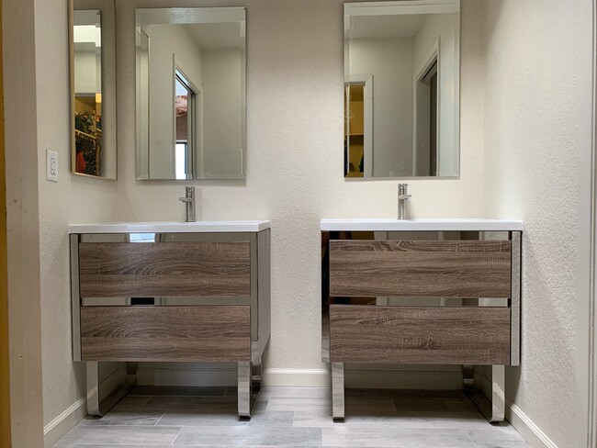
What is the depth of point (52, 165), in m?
1.571
